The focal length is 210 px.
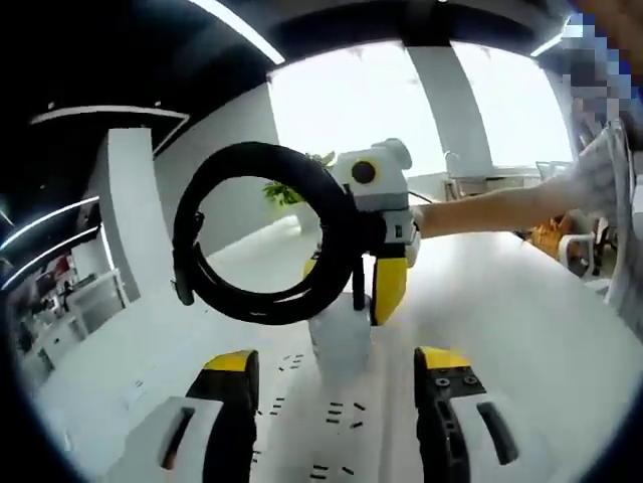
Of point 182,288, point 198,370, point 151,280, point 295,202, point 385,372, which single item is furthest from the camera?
point 151,280

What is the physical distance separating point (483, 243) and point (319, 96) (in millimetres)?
2364

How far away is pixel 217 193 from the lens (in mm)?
2448

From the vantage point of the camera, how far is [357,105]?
1872mm

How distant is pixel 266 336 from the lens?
24.4 centimetres

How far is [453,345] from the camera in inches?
6.15

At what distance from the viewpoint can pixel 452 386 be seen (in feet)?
0.199

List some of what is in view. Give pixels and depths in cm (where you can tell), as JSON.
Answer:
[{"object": "white desk", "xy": [523, 332]}, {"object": "white charger block", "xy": [342, 342], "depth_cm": 12.3}, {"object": "white power strip", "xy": [336, 433]}, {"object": "potted plant", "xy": [286, 191]}]

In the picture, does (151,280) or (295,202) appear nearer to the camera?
(295,202)

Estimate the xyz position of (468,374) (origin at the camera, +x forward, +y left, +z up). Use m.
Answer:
(0.066, -0.058, -0.051)

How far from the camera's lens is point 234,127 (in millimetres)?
2114

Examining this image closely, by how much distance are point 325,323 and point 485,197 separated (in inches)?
11.58

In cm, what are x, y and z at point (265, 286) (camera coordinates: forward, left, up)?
(40.7, 13.1, -6.3)

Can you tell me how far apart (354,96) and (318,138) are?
63.8 centimetres

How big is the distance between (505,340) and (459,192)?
78.95 inches

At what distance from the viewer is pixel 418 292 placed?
259 millimetres

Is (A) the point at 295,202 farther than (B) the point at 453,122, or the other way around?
(B) the point at 453,122

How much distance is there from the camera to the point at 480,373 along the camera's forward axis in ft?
0.382
